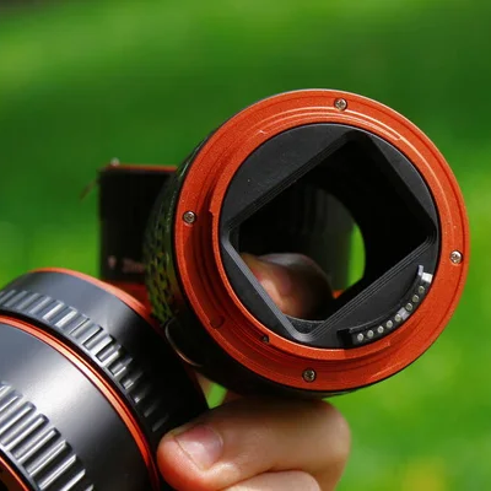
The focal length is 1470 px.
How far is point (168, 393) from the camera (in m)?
0.327
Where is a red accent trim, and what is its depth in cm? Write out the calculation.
Position in the image: (216, 280)
Edge pixels: (243, 111), (378, 381)
Size in the image = √((378 − 243)² + (381 − 111)²) = 302 px
True size ≈ 6.3 cm
Depth = focal length × true size / size in the image = 1470 × 6.3 / 302 = 30.7 cm
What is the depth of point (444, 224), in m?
0.309
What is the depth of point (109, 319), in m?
0.326
